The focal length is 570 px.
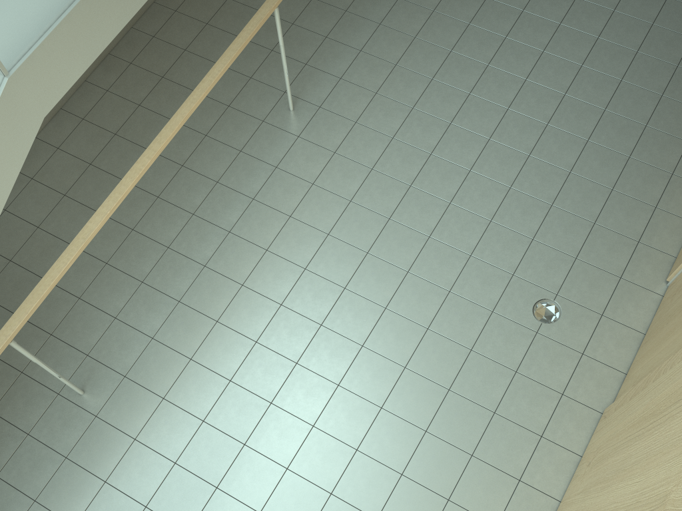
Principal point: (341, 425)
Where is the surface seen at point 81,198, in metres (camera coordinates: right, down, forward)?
(-1.95, -1.70, 4.26)

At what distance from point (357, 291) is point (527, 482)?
170 cm

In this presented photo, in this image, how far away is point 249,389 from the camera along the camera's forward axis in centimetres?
374

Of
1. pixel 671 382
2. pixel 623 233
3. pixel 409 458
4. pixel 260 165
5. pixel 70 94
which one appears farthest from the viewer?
pixel 70 94

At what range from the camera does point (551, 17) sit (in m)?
4.57

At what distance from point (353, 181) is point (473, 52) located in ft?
5.06

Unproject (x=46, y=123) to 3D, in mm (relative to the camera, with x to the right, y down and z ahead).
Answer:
(-2332, -2392, 4487)

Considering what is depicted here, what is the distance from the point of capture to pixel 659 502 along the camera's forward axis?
2007 mm

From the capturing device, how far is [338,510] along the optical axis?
3.48 metres

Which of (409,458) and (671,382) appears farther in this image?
(409,458)

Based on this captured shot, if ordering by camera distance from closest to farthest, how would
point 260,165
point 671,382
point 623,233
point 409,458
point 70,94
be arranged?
point 671,382 < point 409,458 < point 623,233 < point 260,165 < point 70,94

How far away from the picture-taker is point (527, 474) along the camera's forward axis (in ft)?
11.5

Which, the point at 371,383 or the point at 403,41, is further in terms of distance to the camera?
the point at 403,41

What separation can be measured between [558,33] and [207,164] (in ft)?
9.81

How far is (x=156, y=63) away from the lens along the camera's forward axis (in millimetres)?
4621

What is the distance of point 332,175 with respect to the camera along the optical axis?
4215mm

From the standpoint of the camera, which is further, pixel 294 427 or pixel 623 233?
pixel 623 233

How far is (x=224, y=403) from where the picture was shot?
372cm

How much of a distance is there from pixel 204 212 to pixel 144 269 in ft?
2.01

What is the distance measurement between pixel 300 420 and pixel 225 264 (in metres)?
1.30

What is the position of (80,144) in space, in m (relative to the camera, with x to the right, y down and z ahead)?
(-2.03, -2.19, 4.41)

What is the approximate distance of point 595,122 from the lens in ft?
13.9

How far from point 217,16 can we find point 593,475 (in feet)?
15.5
